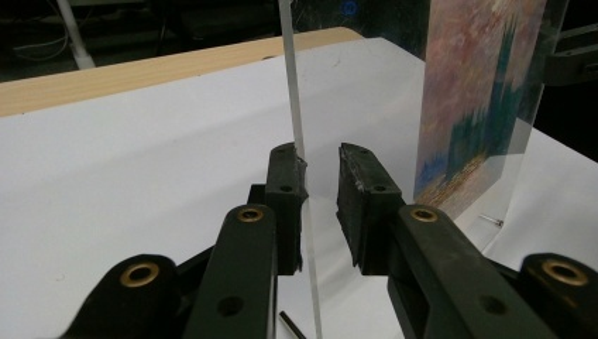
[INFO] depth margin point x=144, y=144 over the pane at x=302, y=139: 23.0 cm
